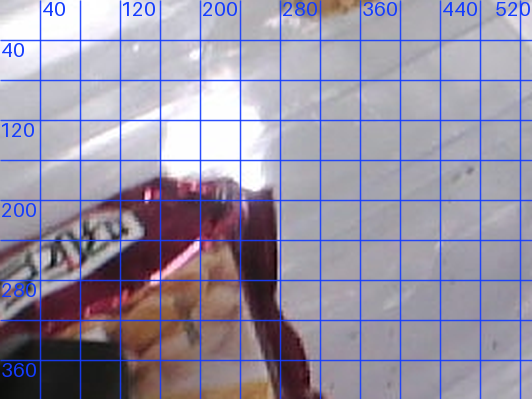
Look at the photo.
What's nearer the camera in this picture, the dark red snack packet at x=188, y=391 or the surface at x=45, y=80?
The dark red snack packet at x=188, y=391

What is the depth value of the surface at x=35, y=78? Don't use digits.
Forty-two centimetres

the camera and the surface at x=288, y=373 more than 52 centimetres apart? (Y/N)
N

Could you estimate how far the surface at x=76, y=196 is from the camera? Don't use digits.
Forty centimetres

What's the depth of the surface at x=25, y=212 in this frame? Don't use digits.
Thirty-nine centimetres

